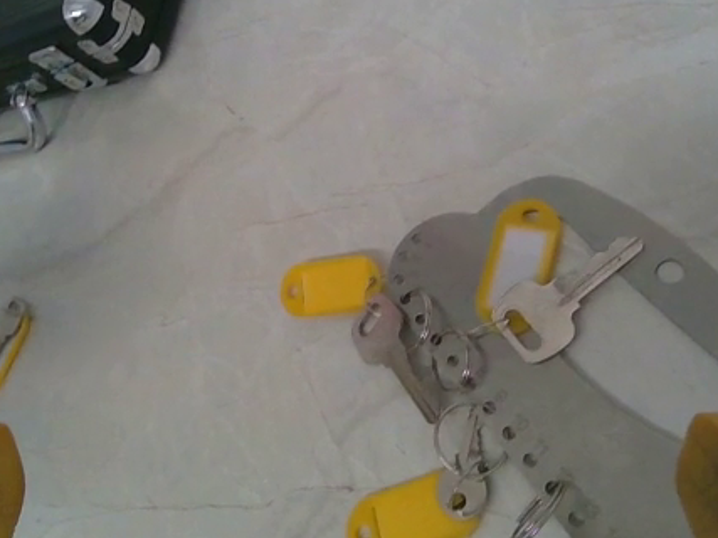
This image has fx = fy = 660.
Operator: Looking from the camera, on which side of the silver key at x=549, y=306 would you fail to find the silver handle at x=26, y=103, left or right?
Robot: right
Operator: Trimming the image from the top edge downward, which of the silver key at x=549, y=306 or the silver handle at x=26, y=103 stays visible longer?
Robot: the silver key
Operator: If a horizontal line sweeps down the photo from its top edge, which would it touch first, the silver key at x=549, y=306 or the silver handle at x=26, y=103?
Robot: the silver handle
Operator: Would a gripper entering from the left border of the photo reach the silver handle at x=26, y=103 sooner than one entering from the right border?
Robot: yes
